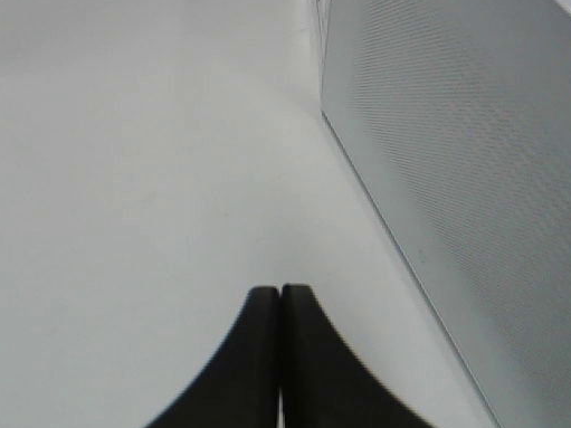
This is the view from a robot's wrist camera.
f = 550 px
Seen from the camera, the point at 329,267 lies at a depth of 0.419 meters.
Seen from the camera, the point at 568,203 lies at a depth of 0.230 meters.
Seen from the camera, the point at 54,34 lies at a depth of 0.564 meters.
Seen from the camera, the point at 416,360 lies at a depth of 0.382 meters.
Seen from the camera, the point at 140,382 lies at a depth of 0.375 meters.
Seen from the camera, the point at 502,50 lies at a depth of 0.237 meters.
